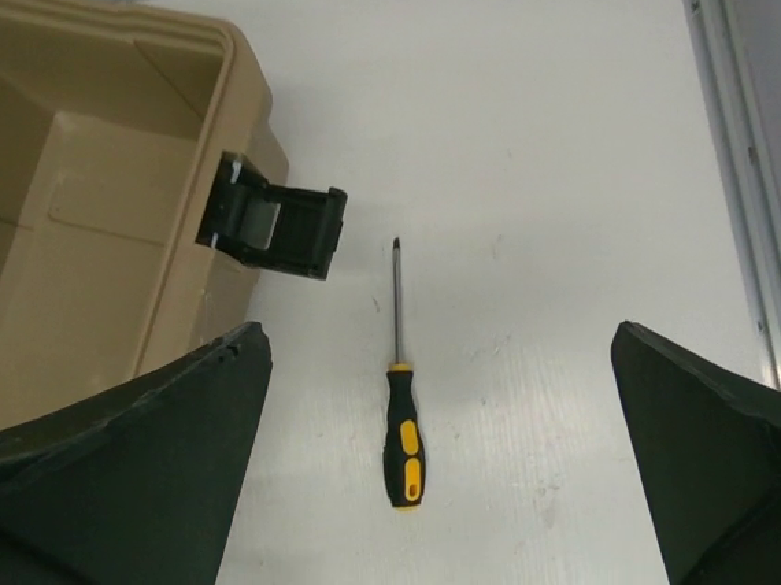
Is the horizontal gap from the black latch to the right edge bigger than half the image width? yes
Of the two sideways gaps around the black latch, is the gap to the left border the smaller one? yes
